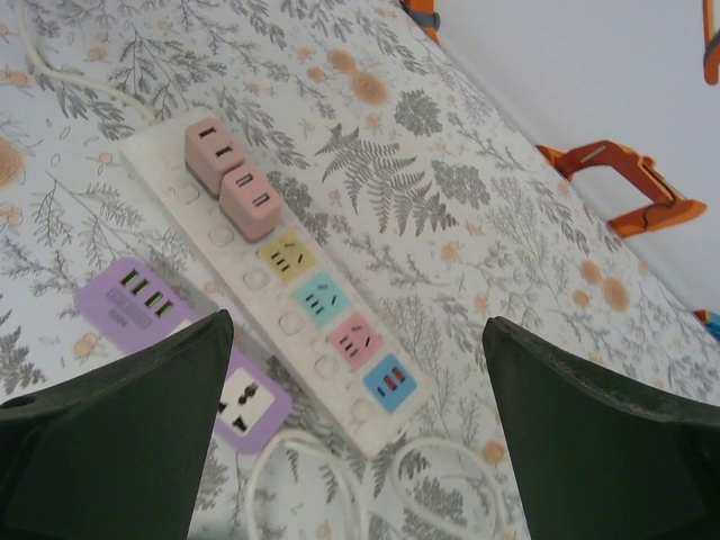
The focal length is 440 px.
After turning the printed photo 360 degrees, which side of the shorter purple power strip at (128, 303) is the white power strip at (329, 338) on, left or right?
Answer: right
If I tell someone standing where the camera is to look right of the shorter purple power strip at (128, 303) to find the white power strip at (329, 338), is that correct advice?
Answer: yes
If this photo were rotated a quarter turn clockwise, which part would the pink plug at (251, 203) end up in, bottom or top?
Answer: top
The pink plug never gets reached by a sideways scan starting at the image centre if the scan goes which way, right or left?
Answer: right
